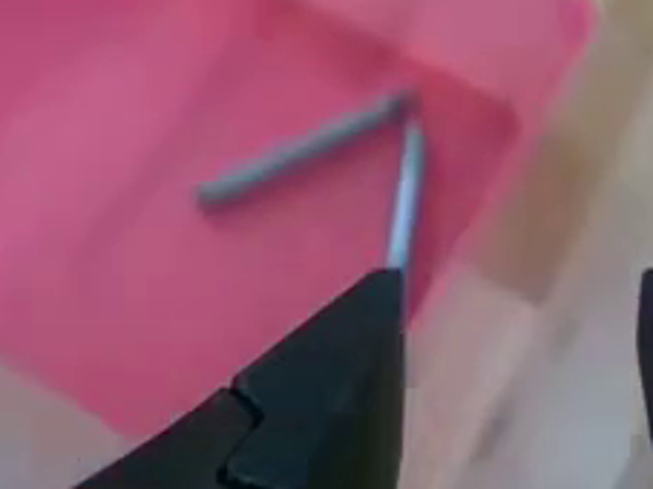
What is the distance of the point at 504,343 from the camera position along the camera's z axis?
30.5cm

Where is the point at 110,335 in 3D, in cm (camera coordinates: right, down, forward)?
(-6.7, 2.8, 31.0)

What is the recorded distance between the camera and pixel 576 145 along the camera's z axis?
336mm

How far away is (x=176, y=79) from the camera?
1.146 feet

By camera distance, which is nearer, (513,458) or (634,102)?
(513,458)

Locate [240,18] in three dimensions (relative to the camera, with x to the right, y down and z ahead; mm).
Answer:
(-33, -87, 360)

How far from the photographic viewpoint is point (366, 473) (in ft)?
0.270

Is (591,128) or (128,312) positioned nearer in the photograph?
(128,312)

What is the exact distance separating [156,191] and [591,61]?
0.558 feet

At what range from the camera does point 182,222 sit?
32.5 centimetres

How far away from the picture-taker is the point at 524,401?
11.71 inches

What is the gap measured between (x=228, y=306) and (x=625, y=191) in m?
0.145

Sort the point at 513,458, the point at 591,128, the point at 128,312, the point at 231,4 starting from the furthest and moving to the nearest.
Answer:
the point at 231,4
the point at 591,128
the point at 128,312
the point at 513,458

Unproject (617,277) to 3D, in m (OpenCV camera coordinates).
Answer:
(0.100, 0.012, 0.314)

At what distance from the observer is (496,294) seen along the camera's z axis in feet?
1.025

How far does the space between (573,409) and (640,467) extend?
27mm

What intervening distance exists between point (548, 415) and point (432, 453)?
39mm

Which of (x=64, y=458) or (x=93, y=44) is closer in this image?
(x=64, y=458)

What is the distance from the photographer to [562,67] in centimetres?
31.0

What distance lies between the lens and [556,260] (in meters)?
0.317

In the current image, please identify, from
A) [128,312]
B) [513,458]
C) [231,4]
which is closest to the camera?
[513,458]

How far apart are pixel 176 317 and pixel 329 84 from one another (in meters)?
0.102

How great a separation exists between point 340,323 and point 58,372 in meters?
0.233
